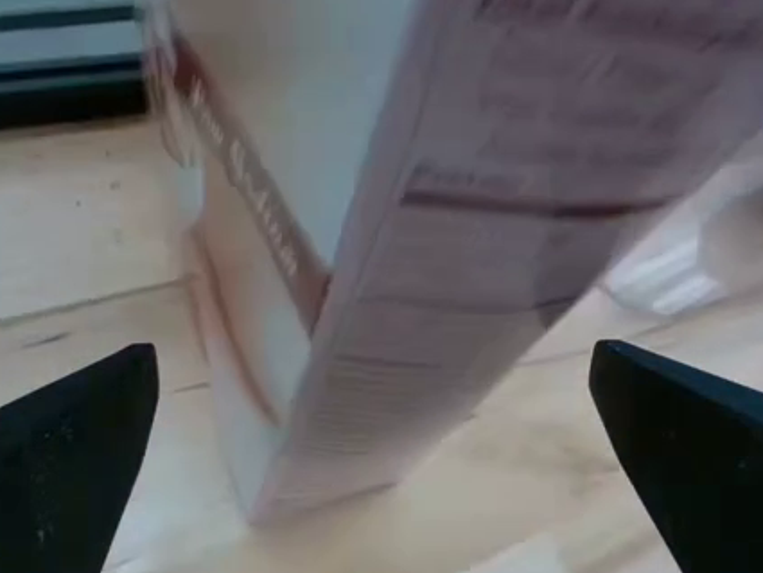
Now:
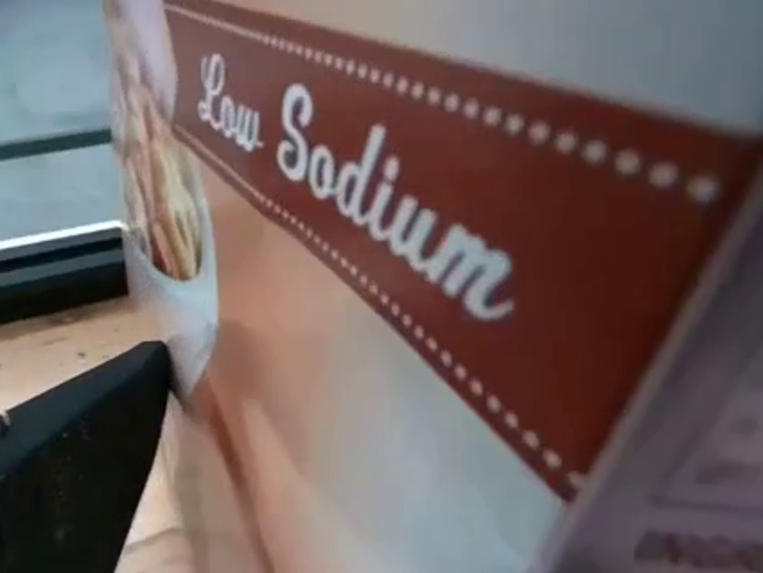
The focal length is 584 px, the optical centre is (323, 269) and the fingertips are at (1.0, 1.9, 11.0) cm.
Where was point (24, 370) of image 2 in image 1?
[61, 161]
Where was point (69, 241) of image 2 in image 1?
[93, 60]
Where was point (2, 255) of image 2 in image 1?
[35, 66]
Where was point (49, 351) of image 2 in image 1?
[83, 149]
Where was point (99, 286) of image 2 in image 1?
[121, 101]
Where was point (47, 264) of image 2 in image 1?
[76, 77]
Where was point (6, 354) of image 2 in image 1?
[46, 147]
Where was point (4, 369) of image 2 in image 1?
[45, 158]
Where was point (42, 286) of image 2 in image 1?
[72, 94]
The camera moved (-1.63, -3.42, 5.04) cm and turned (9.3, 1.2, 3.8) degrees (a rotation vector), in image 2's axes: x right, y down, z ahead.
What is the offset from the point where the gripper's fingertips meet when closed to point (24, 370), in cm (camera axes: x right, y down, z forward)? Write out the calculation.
In image 1: (61, 161)
Lens distortion: small
Corrected for the turn = (61, 161) rotated by (-9.3, -1.2, -3.8) degrees = (47, 274)
Shift in y = 274 − 370 = -96 px
Pixels from centre = 274 − 269 = 5 px
Depth = (focal length × move down − pixels from centre × move ahead) ÷ shift = (584 × (-3.42) − 5 × 5.04) ÷ (-96) = (-1997.28 − 25.2) ÷ (-96) = -2022.48 ÷ (-96) = 21.1 cm
Right of the camera = (x − centre x) × depth ÷ focal length = (24 − 323) × 21.1 ÷ 584 = -10.8 cm
Down from the camera = (y − centre y) × depth ÷ focal length = (370 − 269) × 21.1 ÷ 584 = 3.6 cm
Offset = (right, down, depth) − fingertips = (-10.8, 3.6, 21.1) − (1.0, 1.9, 11.0) = (-11.8, 1.7, 10.1) cm
If I closed now, would that point be between the fingertips? no
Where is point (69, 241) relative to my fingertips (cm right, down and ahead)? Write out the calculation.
In image 1: (93, 60)
Lens distortion: small
Corrected for the turn = (93, 60) rotated by (-9.3, -1.2, -3.8) degrees = (79, 176)
Shift in y = 176 − 241 = -65 px
Pixels from centre = 176 − 269 = -93 px
Depth = (focal length × move down − pixels from centre × move ahead) ÷ shift = (584 × (-3.42) − (-93) × 5.04) ÷ (-65) = (-1997.28 − (-468.72)) ÷ (-65) = -1528.56 ÷ (-65) = 23.5 cm
Right of the camera = (x − centre x) × depth ÷ focal length = (69 − 323) × 23.5 ÷ 584 = -10.2 cm
Down from the camera = (y − centre y) × depth ÷ focal length = (241 − 269) × 23.5 ÷ 584 = -1.1 cm
Offset = (right, down, depth) − fingertips = (-10.2, -1.1, 23.5) − (1.0, 1.9, 11.0) = (-11.2, -3.0, 12.5) cm
If I closed now, would that point be between the fingertips? no
